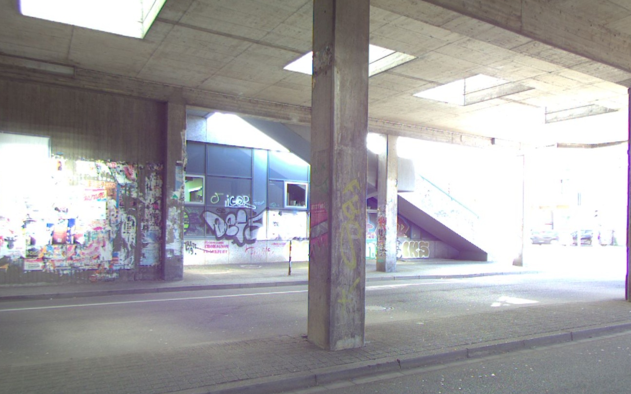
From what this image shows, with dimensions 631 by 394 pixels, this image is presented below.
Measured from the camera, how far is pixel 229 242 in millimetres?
16981

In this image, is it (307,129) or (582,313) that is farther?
(582,313)

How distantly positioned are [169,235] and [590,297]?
971 centimetres

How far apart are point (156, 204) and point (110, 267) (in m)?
1.88

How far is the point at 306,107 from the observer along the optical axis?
18.1ft

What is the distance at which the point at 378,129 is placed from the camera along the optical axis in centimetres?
1595

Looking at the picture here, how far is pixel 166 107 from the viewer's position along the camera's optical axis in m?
12.5

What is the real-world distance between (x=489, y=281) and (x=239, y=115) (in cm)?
913

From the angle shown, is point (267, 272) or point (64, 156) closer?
point (64, 156)

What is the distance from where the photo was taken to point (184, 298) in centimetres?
951

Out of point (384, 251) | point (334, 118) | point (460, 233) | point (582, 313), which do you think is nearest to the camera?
point (334, 118)

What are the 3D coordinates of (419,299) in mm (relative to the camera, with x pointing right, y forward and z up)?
(2087, 9353, -1961)

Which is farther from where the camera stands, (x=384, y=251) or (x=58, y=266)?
(x=384, y=251)

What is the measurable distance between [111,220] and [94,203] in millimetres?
556

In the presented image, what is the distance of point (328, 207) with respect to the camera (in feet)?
17.0

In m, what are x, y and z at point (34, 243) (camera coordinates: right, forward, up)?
(-6.39, 11.04, -1.03)

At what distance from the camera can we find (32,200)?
1109 cm

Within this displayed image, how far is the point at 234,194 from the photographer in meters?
17.1

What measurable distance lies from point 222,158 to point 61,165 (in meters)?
6.22

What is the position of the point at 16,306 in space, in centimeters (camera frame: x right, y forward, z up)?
(-521, 841, -184)

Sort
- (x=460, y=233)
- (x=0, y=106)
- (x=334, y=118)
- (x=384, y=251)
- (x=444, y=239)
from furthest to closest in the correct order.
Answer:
(x=444, y=239)
(x=460, y=233)
(x=384, y=251)
(x=0, y=106)
(x=334, y=118)

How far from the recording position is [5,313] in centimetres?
774

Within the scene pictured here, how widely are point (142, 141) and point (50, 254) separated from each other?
3.37 meters
